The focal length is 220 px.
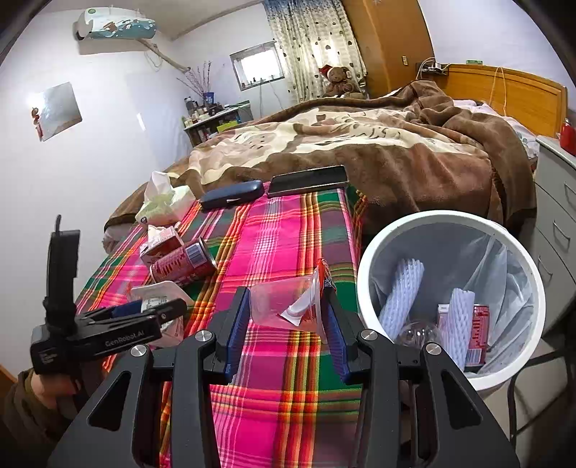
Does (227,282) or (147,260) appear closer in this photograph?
(227,282)

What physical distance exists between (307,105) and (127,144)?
58.26 inches

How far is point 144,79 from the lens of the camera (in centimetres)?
146.1

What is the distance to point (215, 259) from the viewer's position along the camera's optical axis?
12.59 inches

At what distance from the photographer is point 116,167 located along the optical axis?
51.15 inches

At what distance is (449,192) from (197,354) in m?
0.66

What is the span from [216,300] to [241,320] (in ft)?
0.58

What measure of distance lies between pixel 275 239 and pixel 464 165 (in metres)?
0.61

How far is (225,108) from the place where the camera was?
2.32m

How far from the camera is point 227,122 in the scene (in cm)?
228.2

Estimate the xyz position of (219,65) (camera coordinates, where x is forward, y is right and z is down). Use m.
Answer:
(2.025, -0.762, -2.118)

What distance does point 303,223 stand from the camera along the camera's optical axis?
0.33 metres

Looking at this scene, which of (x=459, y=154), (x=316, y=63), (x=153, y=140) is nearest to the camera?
(x=459, y=154)

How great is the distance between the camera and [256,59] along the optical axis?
202.9 centimetres

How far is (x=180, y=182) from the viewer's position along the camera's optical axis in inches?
28.32

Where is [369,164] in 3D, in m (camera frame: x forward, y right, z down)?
(0.564, 0.244, -0.208)

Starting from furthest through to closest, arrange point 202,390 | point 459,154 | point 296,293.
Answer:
point 459,154 > point 296,293 > point 202,390

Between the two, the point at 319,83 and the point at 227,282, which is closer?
the point at 227,282

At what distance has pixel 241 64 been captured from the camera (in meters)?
2.08

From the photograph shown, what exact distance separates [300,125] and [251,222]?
87.8 cm

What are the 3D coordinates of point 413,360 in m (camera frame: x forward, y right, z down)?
(0.062, 0.048, 0.044)

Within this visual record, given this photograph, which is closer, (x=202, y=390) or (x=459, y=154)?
(x=202, y=390)

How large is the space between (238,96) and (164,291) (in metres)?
2.78
